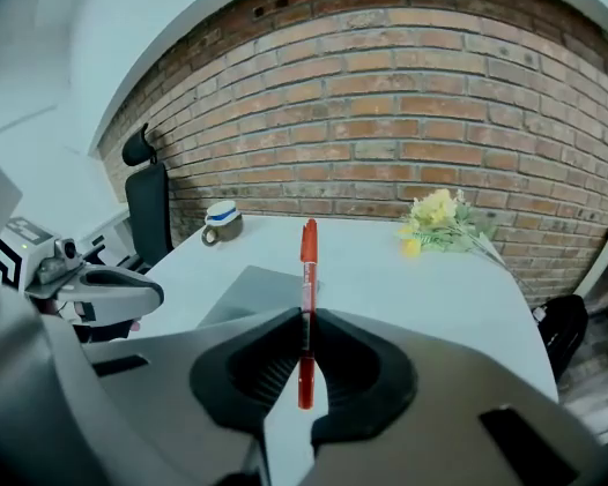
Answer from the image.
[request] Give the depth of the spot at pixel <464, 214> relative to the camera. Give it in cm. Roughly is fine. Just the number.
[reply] 27
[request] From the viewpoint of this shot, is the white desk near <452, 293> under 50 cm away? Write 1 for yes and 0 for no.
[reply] 1
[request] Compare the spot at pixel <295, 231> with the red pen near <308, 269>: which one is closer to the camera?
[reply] red pen near <308, 269>
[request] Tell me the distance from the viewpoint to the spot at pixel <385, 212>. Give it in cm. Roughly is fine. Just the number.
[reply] 50
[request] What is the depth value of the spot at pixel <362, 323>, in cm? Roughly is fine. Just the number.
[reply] 9
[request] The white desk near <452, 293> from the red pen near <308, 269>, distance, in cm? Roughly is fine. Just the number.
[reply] 25
